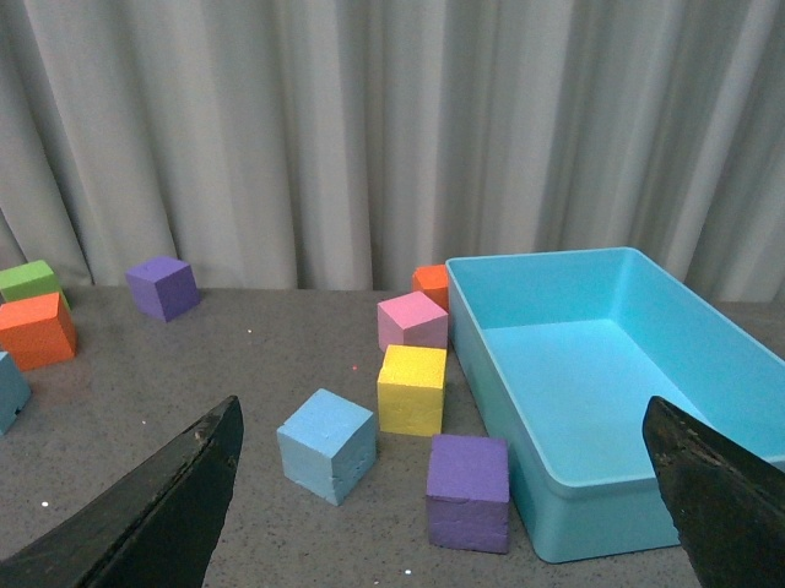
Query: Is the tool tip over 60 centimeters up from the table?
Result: No.
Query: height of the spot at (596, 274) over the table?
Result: 6.8 centimeters.
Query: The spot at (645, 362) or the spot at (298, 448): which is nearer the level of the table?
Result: The spot at (645, 362).
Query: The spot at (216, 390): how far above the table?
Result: 0.0 centimeters.
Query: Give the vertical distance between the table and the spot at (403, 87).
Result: 26.8 centimeters.
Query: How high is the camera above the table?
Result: 35.2 centimeters.
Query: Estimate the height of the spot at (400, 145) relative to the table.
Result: 19.6 centimeters.
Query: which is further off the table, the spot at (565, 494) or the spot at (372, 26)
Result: The spot at (372, 26).
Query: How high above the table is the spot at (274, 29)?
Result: 33.3 centimeters.
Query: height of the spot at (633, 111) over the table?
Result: 24.2 centimeters.
